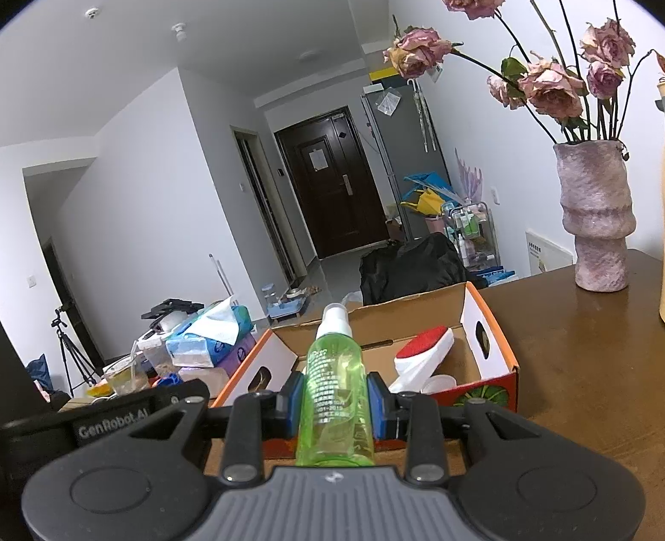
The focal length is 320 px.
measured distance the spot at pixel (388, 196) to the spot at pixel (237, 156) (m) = 2.294
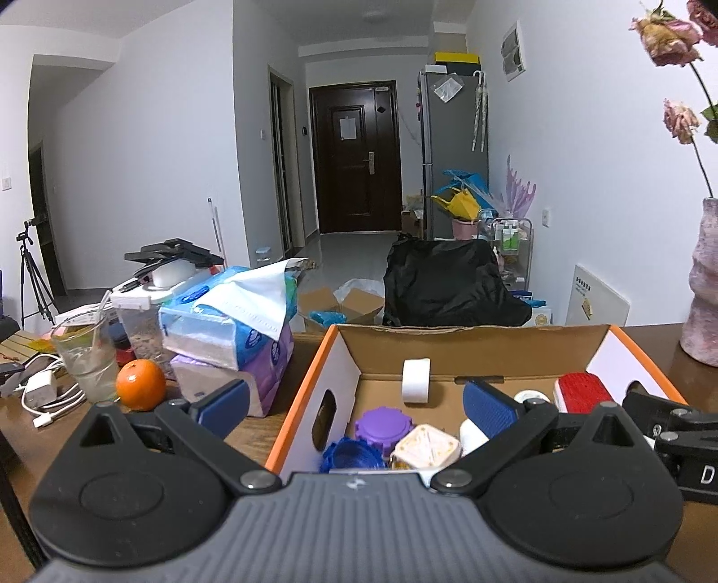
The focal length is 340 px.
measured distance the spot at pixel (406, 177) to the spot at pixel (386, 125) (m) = 0.763
